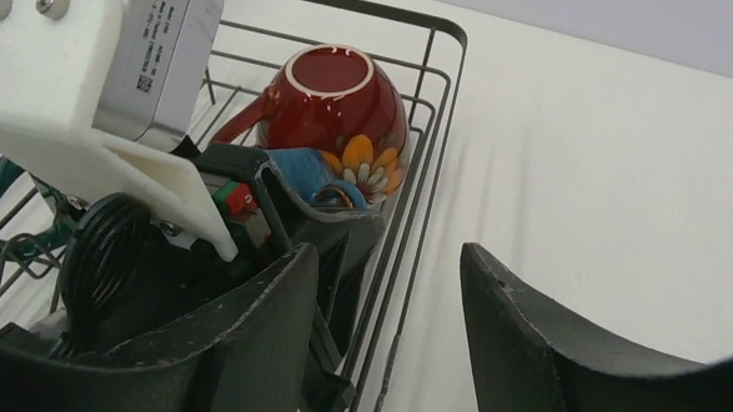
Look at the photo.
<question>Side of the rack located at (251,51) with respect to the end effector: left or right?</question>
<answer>left</answer>
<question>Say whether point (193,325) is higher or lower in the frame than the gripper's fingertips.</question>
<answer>lower</answer>
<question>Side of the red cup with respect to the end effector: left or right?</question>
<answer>left</answer>
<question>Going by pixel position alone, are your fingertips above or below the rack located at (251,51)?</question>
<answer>below</answer>
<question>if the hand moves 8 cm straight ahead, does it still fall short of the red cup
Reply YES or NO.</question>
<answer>YES</answer>
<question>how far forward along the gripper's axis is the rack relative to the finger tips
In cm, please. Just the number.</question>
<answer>34.2</answer>
